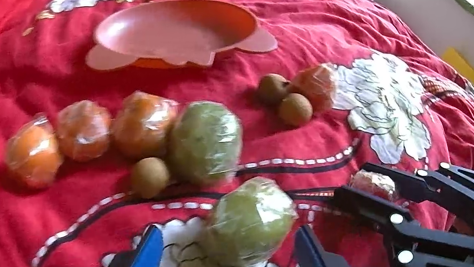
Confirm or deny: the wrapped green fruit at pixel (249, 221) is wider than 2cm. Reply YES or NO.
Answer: YES.
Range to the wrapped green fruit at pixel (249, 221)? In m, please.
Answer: 0.120m.
